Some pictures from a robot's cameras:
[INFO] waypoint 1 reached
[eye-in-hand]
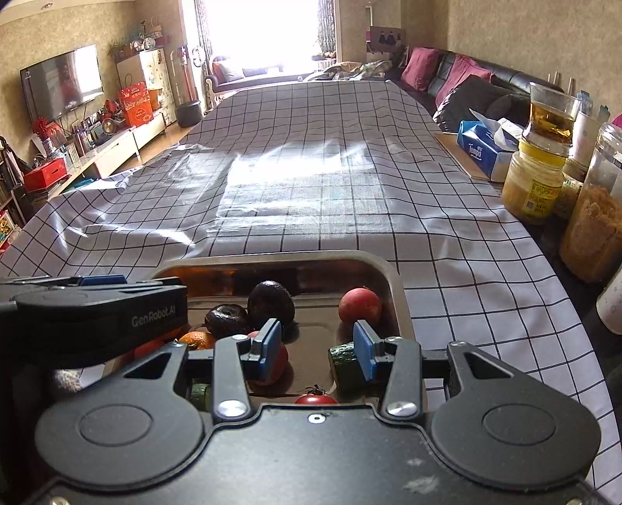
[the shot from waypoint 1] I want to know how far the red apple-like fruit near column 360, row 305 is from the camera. 224 mm
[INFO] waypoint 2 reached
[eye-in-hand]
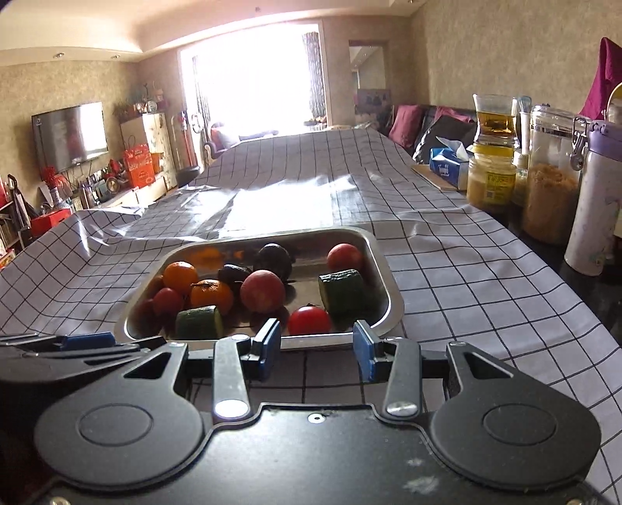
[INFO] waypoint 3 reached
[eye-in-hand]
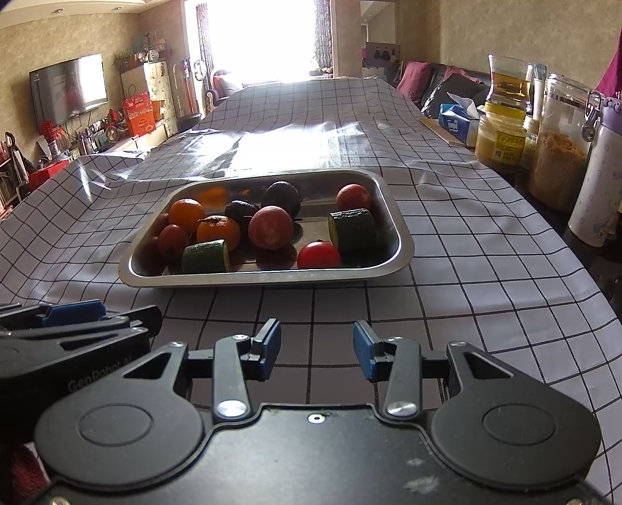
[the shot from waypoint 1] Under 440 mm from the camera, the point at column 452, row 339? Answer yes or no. yes
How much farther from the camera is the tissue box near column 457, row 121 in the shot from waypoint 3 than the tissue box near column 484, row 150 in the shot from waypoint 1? 86 mm
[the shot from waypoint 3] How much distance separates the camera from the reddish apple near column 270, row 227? 248 mm
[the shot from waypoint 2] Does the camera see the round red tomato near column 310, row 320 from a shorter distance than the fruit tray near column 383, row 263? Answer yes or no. yes
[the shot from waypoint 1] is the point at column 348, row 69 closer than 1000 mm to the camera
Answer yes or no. no
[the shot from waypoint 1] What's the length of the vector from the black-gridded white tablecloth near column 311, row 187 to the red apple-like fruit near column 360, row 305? 222 mm
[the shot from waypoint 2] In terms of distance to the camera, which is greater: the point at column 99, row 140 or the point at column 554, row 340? the point at column 99, row 140
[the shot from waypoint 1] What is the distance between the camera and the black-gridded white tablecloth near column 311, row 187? 395 mm
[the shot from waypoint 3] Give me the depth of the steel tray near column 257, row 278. 192 mm
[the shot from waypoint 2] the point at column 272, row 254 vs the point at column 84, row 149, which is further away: the point at column 84, row 149
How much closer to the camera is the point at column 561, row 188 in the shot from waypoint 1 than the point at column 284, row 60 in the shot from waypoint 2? 3300 mm
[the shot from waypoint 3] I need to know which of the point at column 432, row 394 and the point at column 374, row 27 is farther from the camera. the point at column 374, row 27
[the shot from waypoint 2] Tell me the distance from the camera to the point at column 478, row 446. 40 mm
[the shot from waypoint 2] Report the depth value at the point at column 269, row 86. 3824 mm
